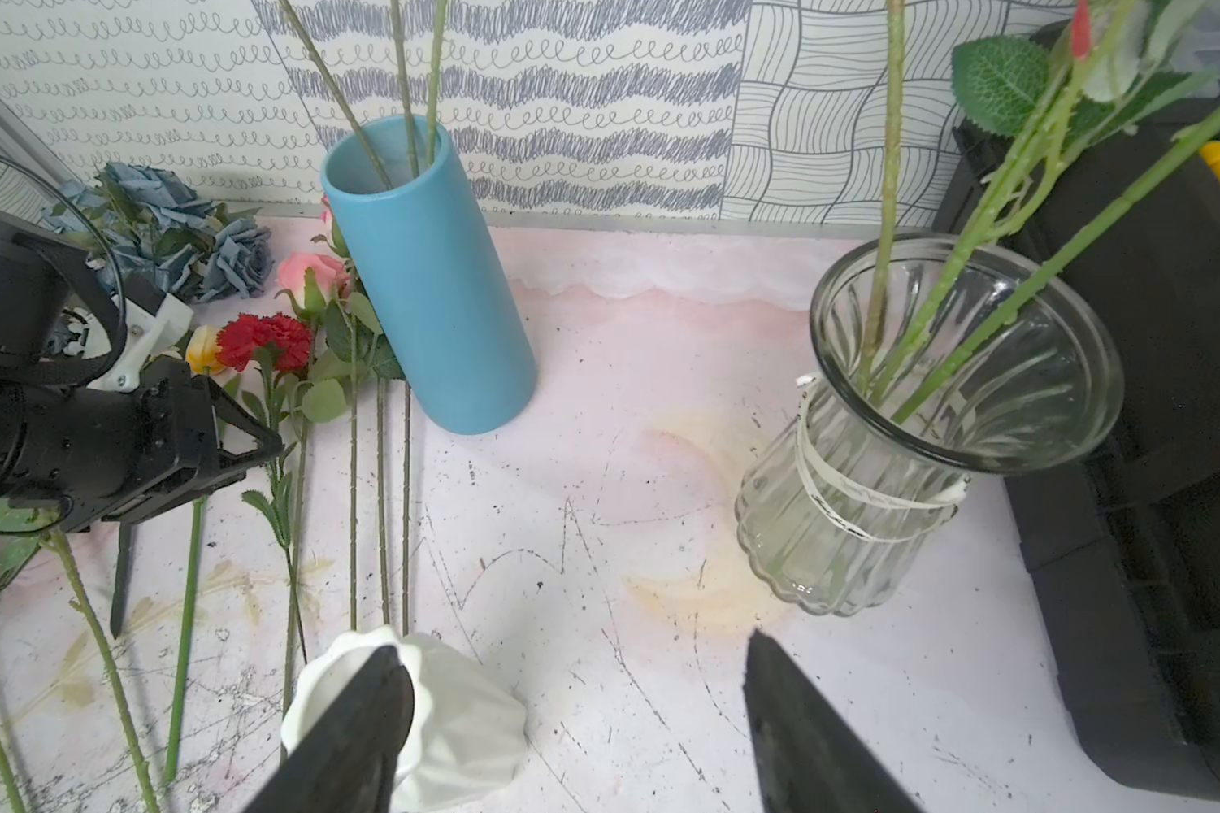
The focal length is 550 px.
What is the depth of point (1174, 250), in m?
0.259
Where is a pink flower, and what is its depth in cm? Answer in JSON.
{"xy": [301, 263], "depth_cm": 48.4}
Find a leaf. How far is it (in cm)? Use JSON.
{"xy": [1000, 67], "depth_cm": 20.3}
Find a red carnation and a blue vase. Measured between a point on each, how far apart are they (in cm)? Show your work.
Red carnation: at (279, 331), depth ≈ 44.6 cm
Blue vase: at (414, 232), depth ≈ 28.7 cm
Difference across the image ≈ 16.1 cm
Depth difference = 44.6 - 28.7 = 15.9 cm
Distance = √(difference across the image² + depth difference²) = √(16.1² + 15.9²) = 22.6 cm
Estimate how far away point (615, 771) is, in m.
0.313
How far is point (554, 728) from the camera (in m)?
0.327
